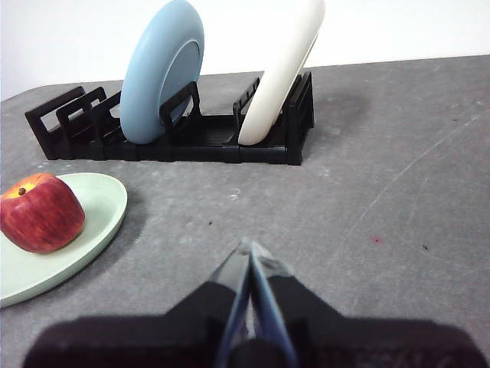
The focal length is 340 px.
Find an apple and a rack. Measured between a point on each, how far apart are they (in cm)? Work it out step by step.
Apple: at (41, 212), depth ≈ 31.1 cm
Rack: at (87, 133), depth ≈ 54.4 cm
Offset across the image ≈ 12.4 cm
Depth offset = 54.4 - 31.1 = 23.3 cm
Straight-line distance = √(offset across the image² + depth offset²) = √(12.4² + 23.3²) = 26.4 cm
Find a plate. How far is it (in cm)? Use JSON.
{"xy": [29, 274], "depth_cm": 32.7}
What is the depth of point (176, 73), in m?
0.442
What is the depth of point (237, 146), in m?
0.439
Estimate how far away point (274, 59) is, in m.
0.341
